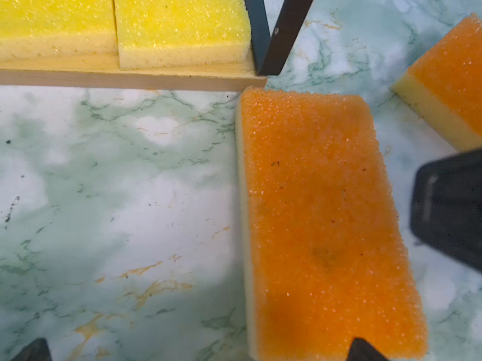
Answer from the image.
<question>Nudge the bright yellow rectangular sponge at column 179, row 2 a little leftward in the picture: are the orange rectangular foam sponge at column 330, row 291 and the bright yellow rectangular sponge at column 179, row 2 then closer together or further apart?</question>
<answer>further apart</answer>
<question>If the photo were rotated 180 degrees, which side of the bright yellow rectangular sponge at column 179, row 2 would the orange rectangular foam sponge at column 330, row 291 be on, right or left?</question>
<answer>left</answer>
